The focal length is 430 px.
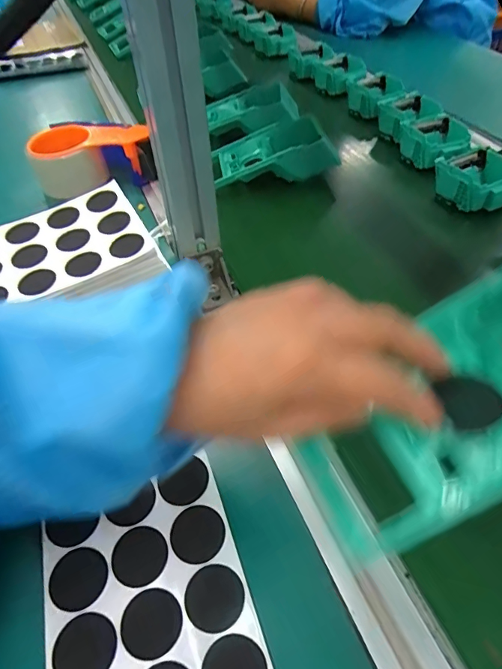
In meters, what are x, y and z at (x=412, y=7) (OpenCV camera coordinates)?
(0.353, -0.712, 0.971)

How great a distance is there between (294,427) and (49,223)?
317 millimetres

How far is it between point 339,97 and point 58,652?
2.732 feet

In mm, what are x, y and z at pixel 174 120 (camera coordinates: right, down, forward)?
(-60, -167, 341)

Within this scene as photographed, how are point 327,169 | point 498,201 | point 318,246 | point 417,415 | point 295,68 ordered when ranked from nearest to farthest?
point 417,415 → point 498,201 → point 327,169 → point 318,246 → point 295,68

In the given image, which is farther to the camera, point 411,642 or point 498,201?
point 498,201

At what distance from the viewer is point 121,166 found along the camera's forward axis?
0.570 m

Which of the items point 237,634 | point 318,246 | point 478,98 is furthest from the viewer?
point 478,98

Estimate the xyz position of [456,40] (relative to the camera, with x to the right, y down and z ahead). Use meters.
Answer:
(0.486, -0.694, 1.049)

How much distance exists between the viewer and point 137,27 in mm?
300

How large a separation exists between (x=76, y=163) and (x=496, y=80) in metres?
1.067

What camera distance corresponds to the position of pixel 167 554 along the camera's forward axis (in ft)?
0.870

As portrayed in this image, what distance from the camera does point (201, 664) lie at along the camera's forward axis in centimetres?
22.7

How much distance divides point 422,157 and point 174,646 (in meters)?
0.593

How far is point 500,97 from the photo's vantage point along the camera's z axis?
3.645 feet

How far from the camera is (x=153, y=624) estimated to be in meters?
0.241

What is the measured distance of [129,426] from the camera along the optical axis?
15.4 cm

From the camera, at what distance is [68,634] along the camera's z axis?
238 mm

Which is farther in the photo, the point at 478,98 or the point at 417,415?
the point at 478,98

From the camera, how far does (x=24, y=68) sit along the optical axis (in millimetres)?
842

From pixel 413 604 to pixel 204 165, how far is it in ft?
1.180

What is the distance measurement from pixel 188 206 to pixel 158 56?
12.0 cm
